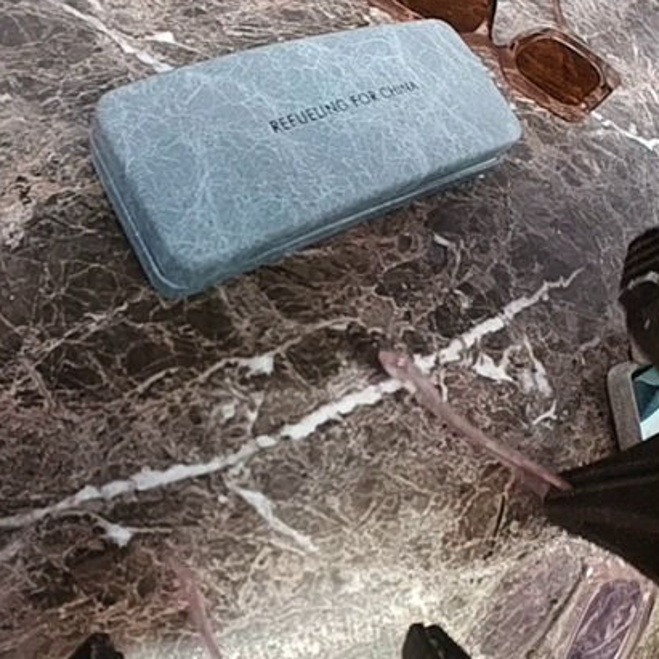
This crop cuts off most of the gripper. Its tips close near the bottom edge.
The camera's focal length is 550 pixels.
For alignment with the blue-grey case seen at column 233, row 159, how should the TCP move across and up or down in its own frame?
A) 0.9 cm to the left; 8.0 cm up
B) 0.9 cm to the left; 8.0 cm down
A
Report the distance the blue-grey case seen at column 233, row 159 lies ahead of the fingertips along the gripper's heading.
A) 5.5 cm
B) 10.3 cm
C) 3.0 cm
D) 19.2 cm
B
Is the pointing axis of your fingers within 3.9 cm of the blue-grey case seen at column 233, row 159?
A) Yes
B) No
B
